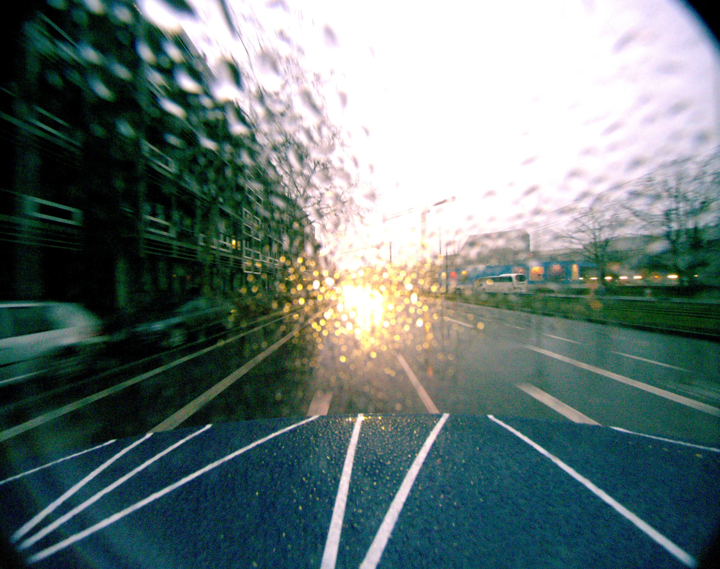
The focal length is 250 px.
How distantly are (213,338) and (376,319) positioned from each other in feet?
23.2

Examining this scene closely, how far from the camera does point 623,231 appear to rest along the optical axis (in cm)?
3102

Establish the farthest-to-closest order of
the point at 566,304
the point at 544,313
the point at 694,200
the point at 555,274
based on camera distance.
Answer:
the point at 555,274 → the point at 694,200 → the point at 566,304 → the point at 544,313

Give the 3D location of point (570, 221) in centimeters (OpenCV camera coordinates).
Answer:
(3098, -965, 3741)

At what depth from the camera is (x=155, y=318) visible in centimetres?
692

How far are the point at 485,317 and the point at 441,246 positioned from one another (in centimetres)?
1703

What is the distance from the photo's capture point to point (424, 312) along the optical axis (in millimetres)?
14849

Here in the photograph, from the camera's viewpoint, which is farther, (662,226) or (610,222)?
(610,222)

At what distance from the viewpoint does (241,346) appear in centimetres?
754

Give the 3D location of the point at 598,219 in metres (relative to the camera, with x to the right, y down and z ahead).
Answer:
(34.09, -9.74, 36.33)

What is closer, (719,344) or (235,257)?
(719,344)

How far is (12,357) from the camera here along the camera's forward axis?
12.0 ft

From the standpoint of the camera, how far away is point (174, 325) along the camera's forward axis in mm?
6824

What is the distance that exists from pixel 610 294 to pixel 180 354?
4507 cm

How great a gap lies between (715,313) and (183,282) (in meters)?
29.7

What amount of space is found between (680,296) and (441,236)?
1039 inches

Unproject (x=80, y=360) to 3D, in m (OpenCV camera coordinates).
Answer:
(-5.07, 1.32, 4.56)

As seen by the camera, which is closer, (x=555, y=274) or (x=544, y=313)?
(x=544, y=313)

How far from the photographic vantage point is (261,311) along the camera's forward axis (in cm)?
1546

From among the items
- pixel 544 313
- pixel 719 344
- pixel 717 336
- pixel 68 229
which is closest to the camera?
pixel 719 344

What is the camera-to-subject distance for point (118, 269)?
43.1ft

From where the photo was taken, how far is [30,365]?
12.5 ft

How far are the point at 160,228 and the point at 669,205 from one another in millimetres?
50811
